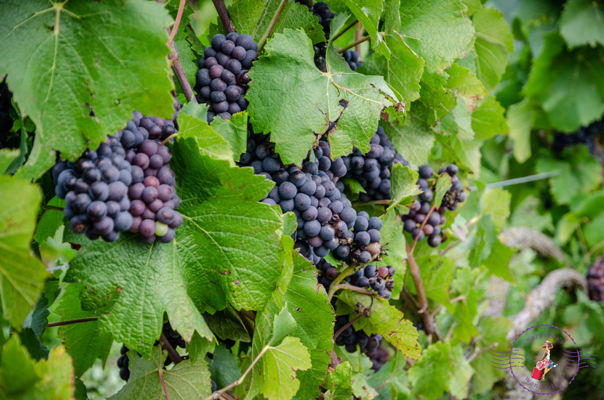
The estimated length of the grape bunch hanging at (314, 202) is 12.5 centimetres.
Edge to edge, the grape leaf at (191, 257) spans 14.2 centimetres.
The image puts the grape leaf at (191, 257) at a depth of 40.6 centimetres.
